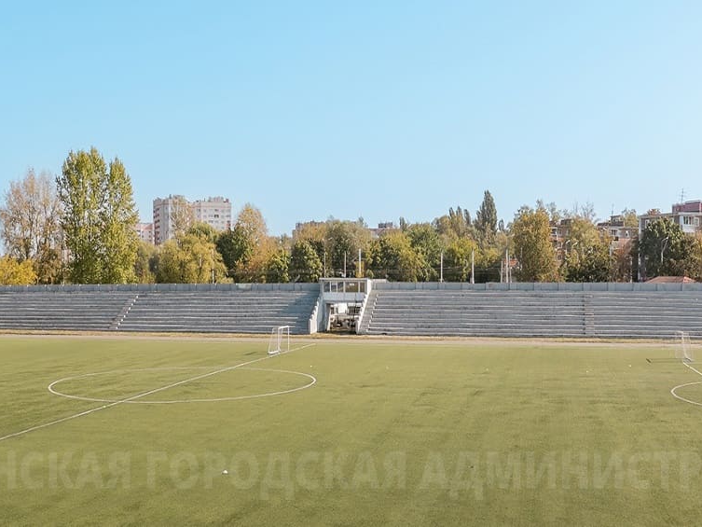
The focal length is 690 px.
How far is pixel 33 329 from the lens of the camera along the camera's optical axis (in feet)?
185

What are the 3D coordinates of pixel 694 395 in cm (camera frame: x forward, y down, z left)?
(2179, 421, -1099)

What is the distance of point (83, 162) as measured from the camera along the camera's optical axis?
236 feet

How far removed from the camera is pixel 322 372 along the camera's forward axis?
1099 inches

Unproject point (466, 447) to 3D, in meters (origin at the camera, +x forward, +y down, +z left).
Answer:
(15.05, 4.02, -2.53)

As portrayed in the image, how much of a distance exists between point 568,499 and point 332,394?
1174cm

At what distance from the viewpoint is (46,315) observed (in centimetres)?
5920

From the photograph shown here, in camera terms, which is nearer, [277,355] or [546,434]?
[546,434]

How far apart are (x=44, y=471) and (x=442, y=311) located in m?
40.7

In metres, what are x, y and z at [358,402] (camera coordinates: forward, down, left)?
(20.69, 4.16, -0.23)

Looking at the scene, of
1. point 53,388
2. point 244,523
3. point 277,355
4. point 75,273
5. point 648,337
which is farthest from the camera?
point 75,273

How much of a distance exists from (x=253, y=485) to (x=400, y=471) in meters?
2.80

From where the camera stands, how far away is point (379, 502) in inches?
449

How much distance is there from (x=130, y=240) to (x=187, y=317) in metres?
23.4

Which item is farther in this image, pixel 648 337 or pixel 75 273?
pixel 75 273

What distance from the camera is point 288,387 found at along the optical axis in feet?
78.2

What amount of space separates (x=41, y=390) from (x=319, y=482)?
1481 cm

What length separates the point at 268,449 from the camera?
1507cm

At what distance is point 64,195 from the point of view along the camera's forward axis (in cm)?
7151

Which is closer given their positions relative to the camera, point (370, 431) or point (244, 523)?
point (244, 523)

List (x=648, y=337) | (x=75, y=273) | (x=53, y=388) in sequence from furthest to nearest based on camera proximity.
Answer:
1. (x=75, y=273)
2. (x=648, y=337)
3. (x=53, y=388)

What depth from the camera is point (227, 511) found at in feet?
36.3

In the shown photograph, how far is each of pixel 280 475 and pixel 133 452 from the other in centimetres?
382
